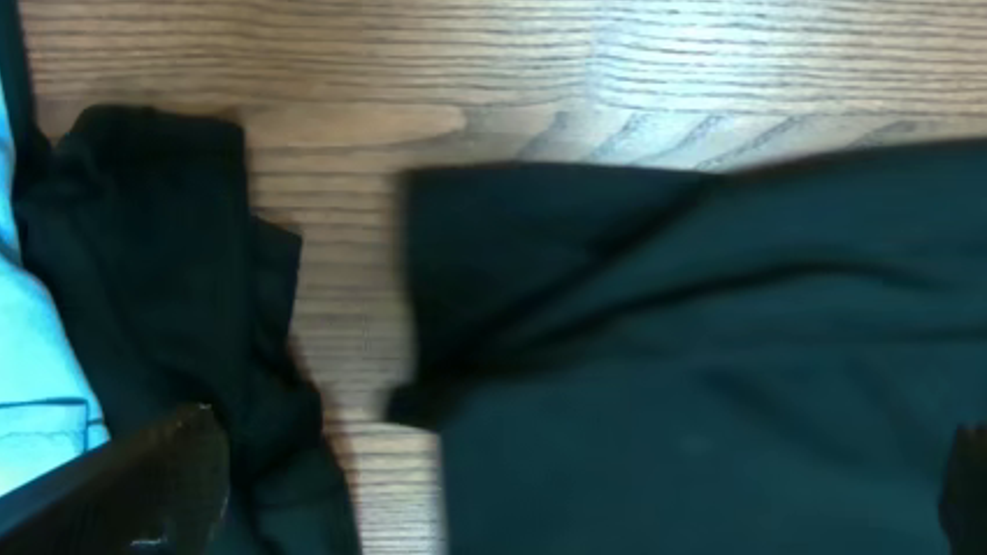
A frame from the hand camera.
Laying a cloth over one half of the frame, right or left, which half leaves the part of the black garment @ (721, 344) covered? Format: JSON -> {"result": "right"}
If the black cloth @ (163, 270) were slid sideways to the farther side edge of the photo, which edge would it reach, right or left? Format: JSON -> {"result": "right"}
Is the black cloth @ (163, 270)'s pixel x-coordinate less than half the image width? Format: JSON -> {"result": "yes"}
